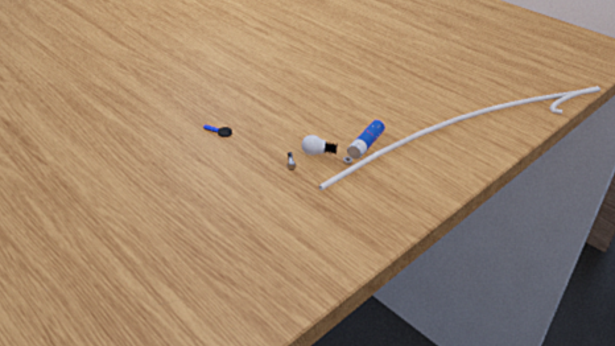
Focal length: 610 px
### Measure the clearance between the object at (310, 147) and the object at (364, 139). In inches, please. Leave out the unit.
0.4

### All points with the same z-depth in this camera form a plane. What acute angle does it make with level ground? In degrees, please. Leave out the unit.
51

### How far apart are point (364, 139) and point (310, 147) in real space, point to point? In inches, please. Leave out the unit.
2.6

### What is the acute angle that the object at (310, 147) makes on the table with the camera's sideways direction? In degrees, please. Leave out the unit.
9

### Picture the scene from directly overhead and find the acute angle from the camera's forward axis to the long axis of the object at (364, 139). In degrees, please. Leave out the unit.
28

